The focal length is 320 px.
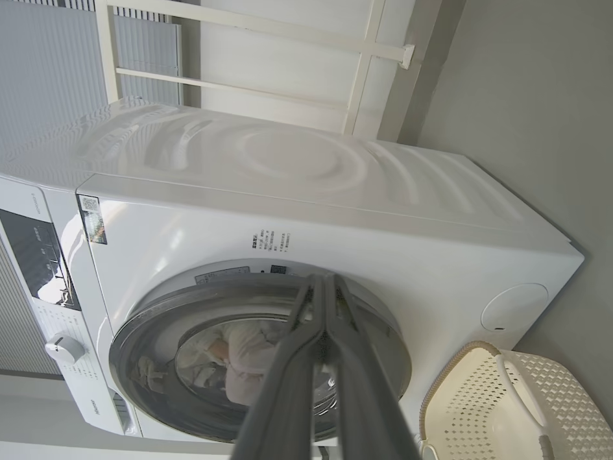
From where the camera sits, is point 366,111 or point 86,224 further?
point 366,111

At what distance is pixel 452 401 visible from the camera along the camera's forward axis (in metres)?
0.569

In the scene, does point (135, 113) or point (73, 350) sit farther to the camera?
point (135, 113)

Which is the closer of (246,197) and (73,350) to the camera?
(246,197)

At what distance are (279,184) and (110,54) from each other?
31.98 inches

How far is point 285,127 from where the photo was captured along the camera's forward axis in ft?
2.115

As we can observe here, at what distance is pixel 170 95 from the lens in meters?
1.040

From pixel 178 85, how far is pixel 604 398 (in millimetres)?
1239

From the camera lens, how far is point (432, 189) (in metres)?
0.509

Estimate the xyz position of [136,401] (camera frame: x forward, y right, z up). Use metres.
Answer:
(0.477, -0.257, -0.259)

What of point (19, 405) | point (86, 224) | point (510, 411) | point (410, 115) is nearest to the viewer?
point (86, 224)

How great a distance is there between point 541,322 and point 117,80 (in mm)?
1204

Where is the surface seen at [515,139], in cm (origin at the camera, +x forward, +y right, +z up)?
(60.7, 41.4, 17.9)

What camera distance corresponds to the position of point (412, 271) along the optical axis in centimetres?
41.5

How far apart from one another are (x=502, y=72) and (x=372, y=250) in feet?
1.888

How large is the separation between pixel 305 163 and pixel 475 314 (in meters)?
0.349

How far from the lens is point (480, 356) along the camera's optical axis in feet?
1.625

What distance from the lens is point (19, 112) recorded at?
40.39 inches

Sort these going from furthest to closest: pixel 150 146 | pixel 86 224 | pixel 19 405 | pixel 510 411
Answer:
pixel 19 405, pixel 510 411, pixel 150 146, pixel 86 224

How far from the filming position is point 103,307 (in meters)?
0.441

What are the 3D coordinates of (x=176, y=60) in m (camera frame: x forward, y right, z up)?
(0.990, -0.406, 0.533)

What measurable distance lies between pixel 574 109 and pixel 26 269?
2.764ft

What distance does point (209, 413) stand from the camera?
22.45 inches
